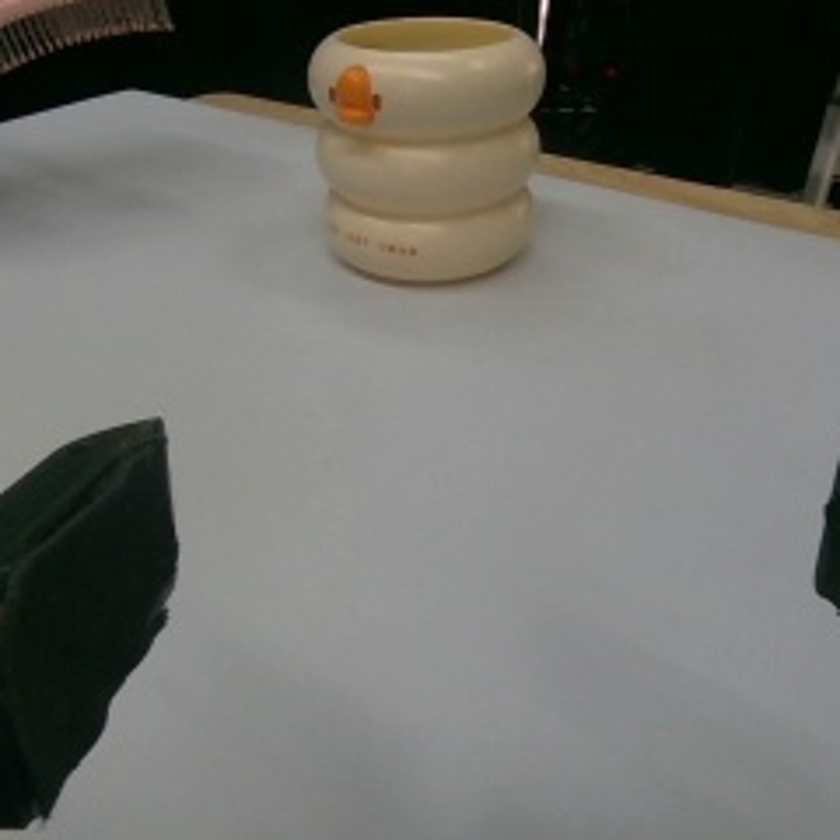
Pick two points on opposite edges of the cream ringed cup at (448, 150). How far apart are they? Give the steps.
Physical span ≈ 9.4 cm
Opposite edges: (320, 150), (537, 150)
Apparent span = 537 − 320 = 217 px
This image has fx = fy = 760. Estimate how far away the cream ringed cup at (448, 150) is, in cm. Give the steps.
Depth = focal length × physical span ÷ apparent span = 760 × 9.4 ÷ 217 = 32.9 cm
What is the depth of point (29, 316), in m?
0.333
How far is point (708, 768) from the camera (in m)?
0.164
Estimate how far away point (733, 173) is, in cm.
168.3
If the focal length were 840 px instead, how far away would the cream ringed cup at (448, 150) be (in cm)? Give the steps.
Depth = focal length × physical span ÷ apparent span = 840 × 9.4 ÷ 217 = 36.4 cm
